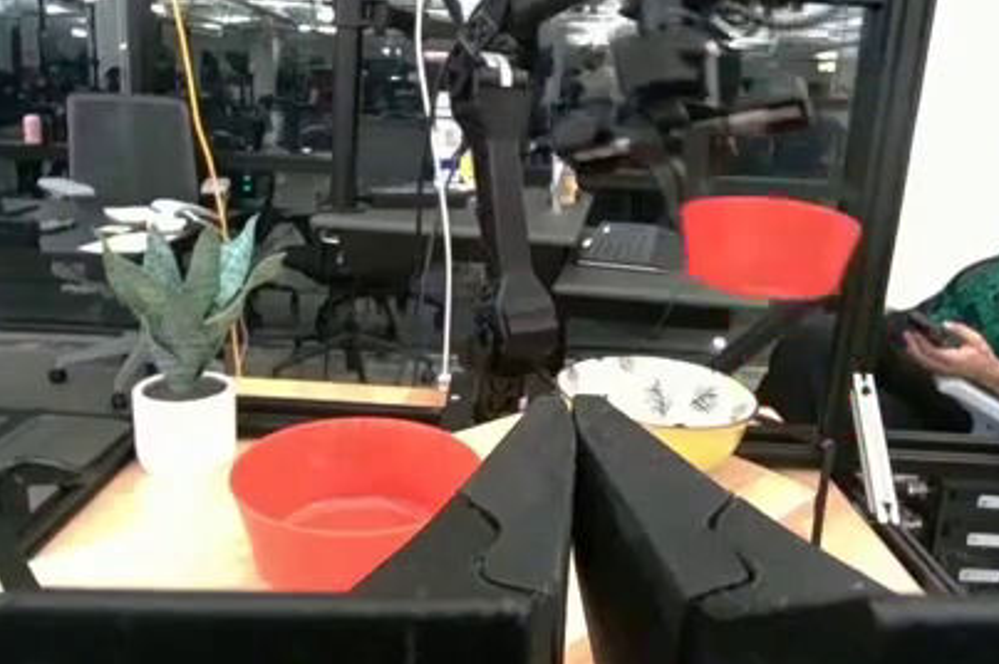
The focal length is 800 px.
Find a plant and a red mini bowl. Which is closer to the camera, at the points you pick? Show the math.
Plant: pixel (184, 305), depth ≈ 78.8 cm
Red mini bowl: pixel (345, 481), depth ≈ 44.3 cm
Compare the depths: 44.3 < 78.8
Closer: red mini bowl
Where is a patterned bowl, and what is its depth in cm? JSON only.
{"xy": [680, 397], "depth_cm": 53.3}
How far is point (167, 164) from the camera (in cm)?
341.0
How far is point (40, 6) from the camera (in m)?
3.620
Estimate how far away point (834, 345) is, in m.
0.867
